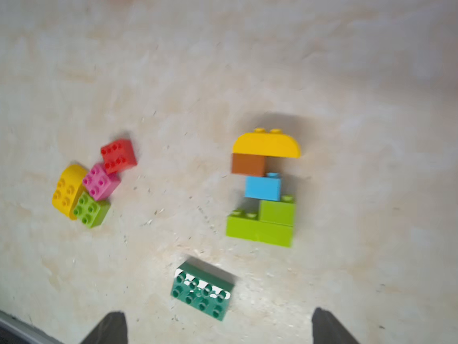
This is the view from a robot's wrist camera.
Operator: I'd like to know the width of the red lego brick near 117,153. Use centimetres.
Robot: Maybe 3.9 centimeters.
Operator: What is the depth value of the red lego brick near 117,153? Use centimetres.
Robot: Estimated at 32.2 centimeters.
